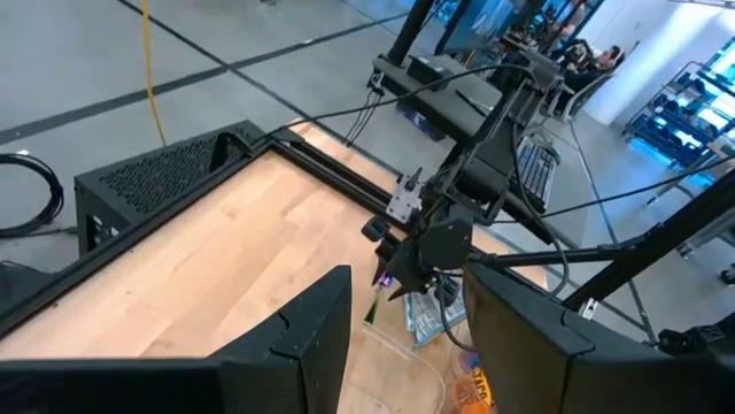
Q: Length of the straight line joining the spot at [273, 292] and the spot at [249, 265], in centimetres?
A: approx 5.8 centimetres
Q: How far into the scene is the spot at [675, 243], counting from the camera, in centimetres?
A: Its depth is about 63.2 centimetres.
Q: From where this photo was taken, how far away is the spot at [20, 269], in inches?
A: 29.6 inches.
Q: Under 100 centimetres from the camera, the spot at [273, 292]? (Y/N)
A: Y
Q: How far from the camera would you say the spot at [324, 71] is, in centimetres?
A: The depth is 335.3 centimetres.
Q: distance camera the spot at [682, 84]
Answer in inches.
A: Depth: 181.3 inches.
